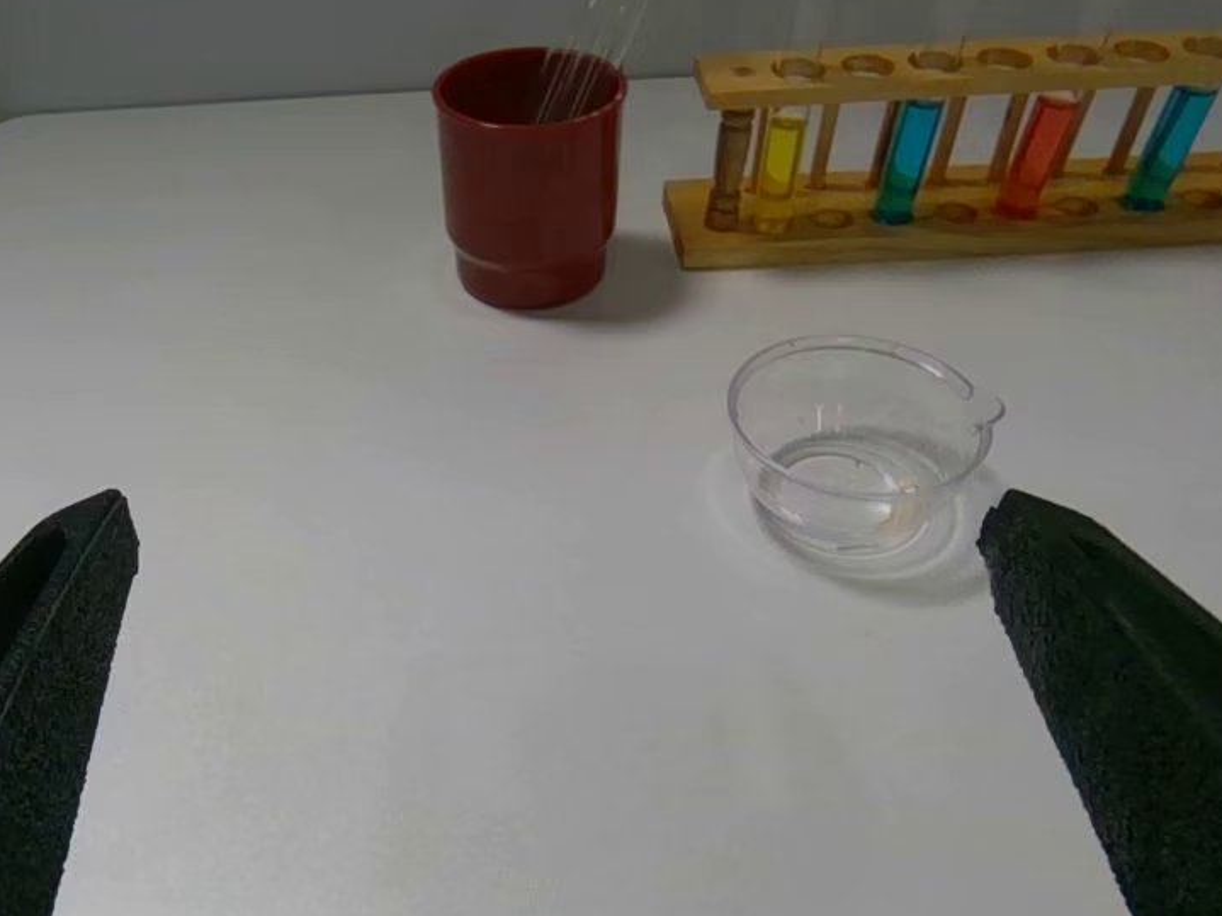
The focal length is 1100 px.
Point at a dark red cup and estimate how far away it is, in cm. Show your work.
Position in the image: (526, 172)
Edge pixels: (530, 48), (530, 308)
Apparent size = 308 - 48 = 260 px
Real size ≈ 11.5 cm
Depth = focal length · real size / apparent size = 1100 · 11.5 / 260 = 48.7 cm
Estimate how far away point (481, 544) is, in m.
0.39
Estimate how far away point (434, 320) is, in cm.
48.4
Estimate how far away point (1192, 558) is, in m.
0.37
